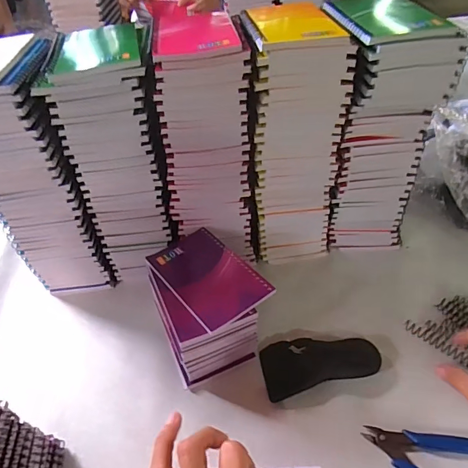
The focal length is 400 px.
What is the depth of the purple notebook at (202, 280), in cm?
42.4
